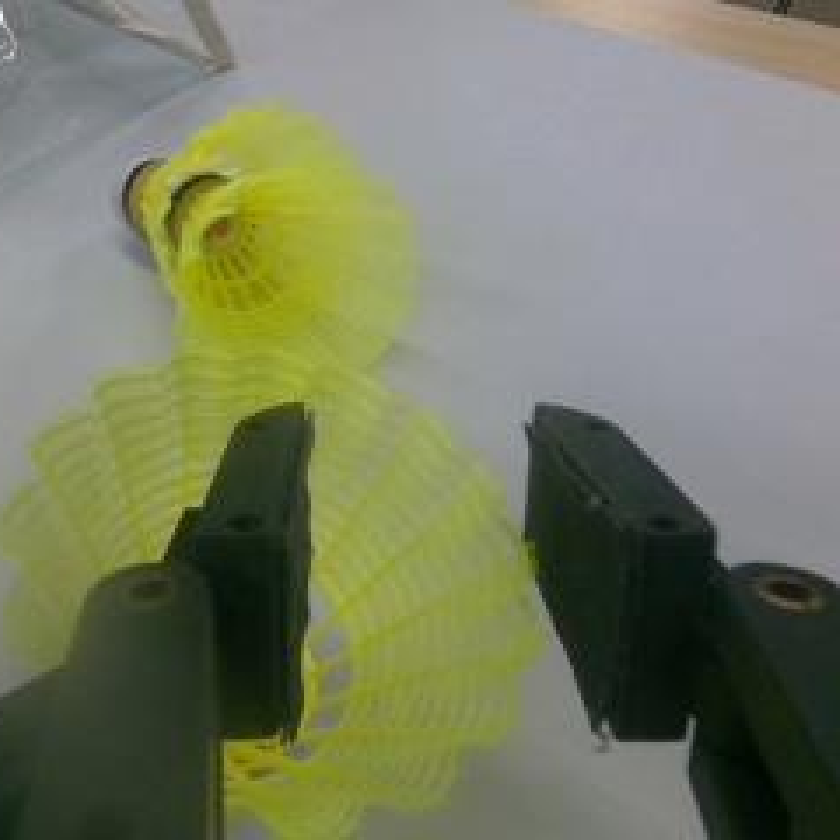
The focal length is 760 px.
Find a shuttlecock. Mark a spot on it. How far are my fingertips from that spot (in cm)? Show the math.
Where the fingertips would meet: pixel (412, 477), depth ≈ 11.2 cm
Shuttlecock: pixel (278, 232), depth ≈ 22.1 cm
Forward = object depth − fingertip depth = 22.1 − 11.2 = 10.9 cm
Right of the fingertips ≈ -3.0 cm
Down from the fingertips ≈ -6.3 cm
Total distance = √(forward² + right² + down²) = √(10.9² + (-3.0)² + (-6.3)²) = 12.9 cm
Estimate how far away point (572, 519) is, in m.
0.090
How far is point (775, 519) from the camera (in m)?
0.169
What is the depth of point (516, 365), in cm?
20.5
